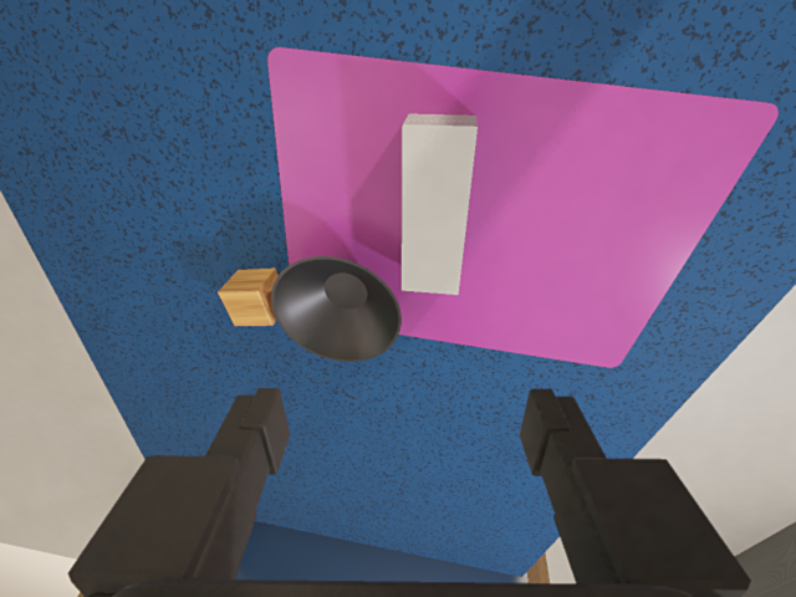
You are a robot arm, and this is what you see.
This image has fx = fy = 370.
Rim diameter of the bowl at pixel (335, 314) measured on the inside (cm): 13 cm
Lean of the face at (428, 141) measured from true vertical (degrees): 90°
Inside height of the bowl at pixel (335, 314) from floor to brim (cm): 4 cm
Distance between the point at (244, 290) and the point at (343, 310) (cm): 11 cm
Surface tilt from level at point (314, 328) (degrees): 45°
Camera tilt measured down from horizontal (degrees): 53°
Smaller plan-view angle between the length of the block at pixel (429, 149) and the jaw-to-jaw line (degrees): 90°
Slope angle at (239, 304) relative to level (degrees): 0°
